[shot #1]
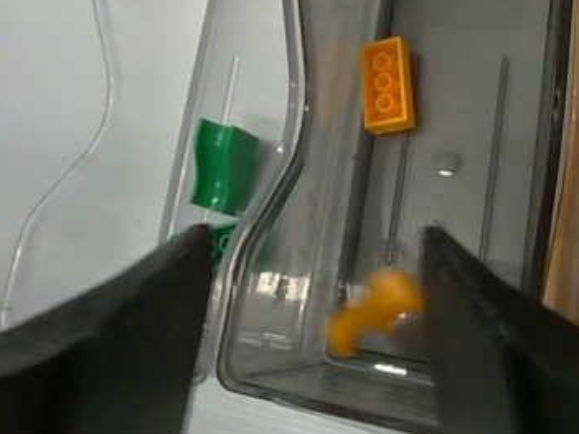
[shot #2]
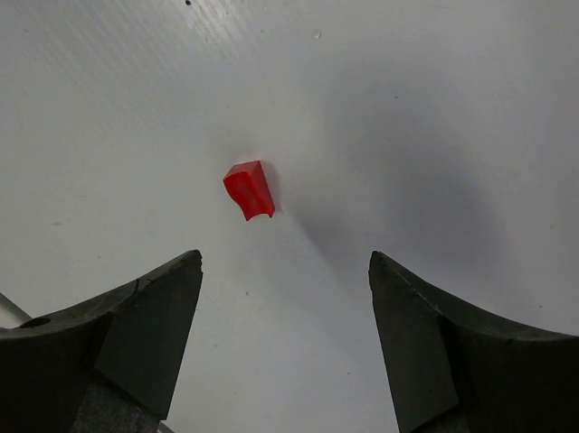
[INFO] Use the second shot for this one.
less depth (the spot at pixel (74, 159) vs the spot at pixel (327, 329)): the spot at pixel (74, 159)
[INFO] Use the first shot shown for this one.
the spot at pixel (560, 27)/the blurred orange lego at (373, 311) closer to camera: the spot at pixel (560, 27)
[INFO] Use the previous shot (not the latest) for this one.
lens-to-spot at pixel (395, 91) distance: 23 centimeters
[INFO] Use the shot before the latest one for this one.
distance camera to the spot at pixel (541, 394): 7 centimeters
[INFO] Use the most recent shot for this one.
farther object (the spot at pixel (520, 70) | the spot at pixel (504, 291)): the spot at pixel (504, 291)
